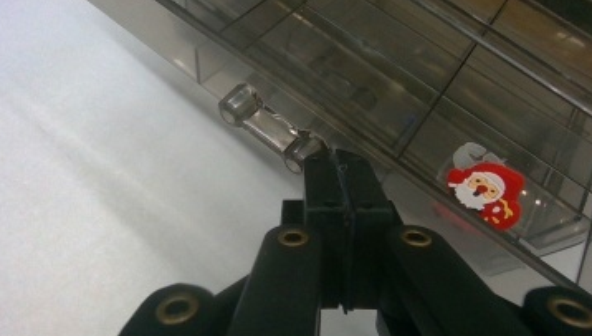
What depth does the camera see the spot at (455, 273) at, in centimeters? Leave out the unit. 6.0
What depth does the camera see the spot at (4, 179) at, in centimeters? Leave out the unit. 16.7
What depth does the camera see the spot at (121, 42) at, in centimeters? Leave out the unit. 21.9
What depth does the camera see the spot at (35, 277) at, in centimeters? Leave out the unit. 15.1
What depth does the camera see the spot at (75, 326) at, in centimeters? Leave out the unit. 14.6
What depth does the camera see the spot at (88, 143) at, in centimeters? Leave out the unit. 18.4
